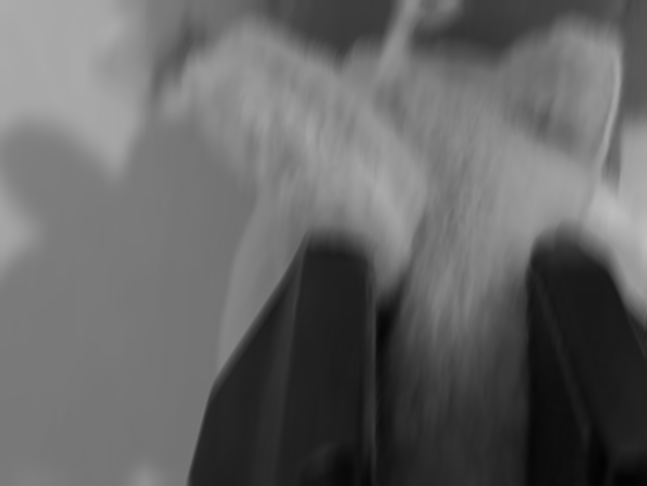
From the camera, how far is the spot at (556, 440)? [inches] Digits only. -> 2.7
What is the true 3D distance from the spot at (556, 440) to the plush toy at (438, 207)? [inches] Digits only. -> 1.2
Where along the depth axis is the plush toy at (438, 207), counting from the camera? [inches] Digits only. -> 3.3
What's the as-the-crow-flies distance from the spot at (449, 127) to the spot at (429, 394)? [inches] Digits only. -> 1.3
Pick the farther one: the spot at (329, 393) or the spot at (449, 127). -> spot at (449, 127)
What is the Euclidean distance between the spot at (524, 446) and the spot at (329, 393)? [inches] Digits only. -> 1.0
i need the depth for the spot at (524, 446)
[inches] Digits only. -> 3.0
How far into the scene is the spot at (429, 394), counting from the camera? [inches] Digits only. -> 3.1
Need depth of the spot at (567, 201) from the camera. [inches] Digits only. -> 3.4
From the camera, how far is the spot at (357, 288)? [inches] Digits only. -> 2.8
